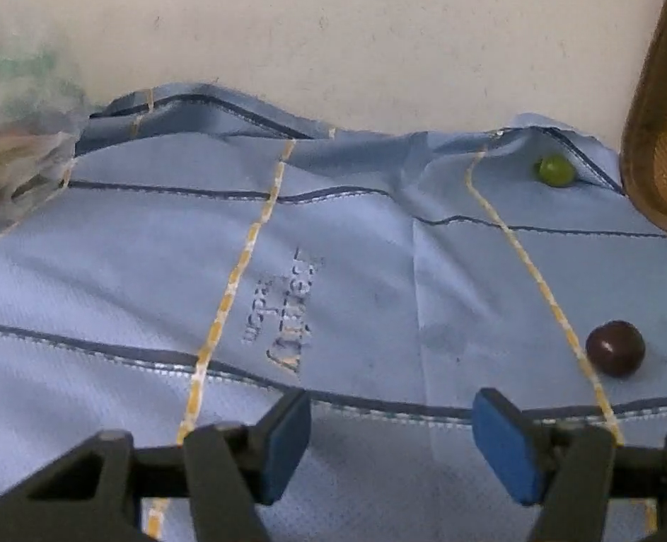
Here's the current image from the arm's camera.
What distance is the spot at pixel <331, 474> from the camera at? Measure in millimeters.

Maybe 157 millimeters.

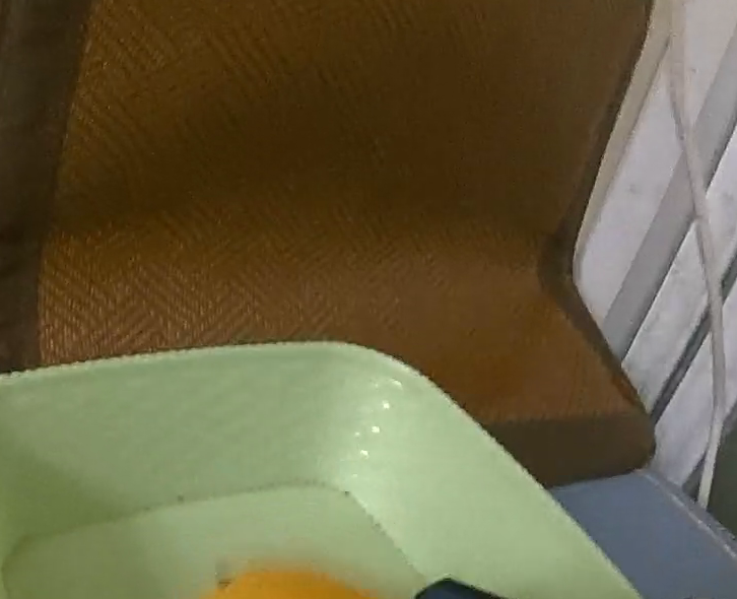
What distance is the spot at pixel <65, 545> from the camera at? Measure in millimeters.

Maybe 217 millimeters.

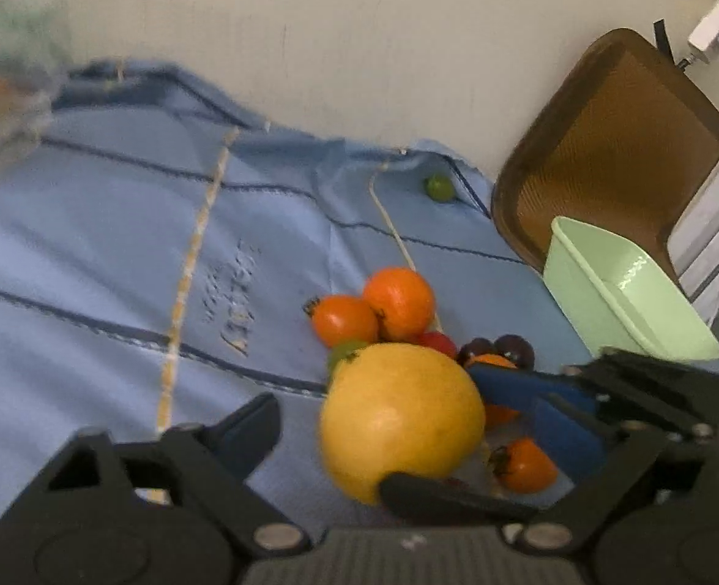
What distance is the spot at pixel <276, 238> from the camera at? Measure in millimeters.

Maybe 299 millimeters.

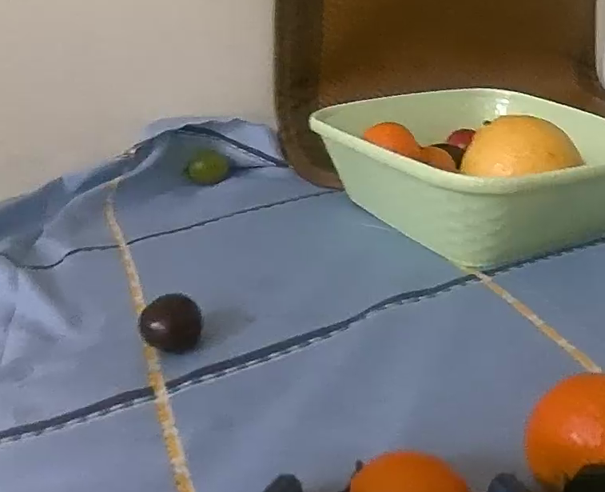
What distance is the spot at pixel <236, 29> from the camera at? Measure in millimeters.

Maybe 464 millimeters.

